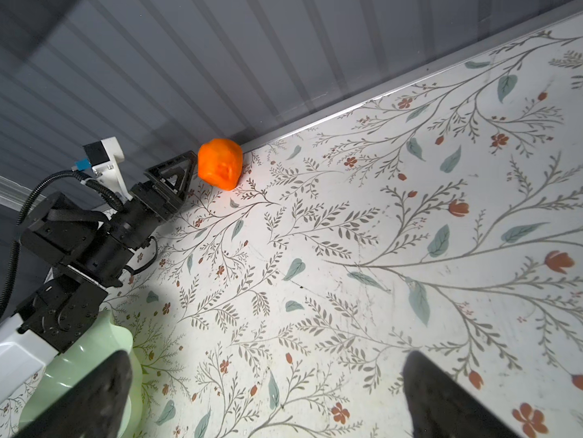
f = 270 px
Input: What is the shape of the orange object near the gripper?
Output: It is roughly round with slightly uneven sides.
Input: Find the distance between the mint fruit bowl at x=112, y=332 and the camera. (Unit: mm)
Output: approx. 343 millimetres
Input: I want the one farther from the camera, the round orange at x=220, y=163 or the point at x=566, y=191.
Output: the round orange at x=220, y=163
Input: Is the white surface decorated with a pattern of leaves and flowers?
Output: Yes, the surface is decorated with leaves and flowers.
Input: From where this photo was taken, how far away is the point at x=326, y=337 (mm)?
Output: approx. 277 millimetres
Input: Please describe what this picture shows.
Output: A black and white robotic arm with a gripper is positioned beside an orange object on a white surface with a floral pattern, with a pale green container at the lower left and a grey ribbed panel behind.
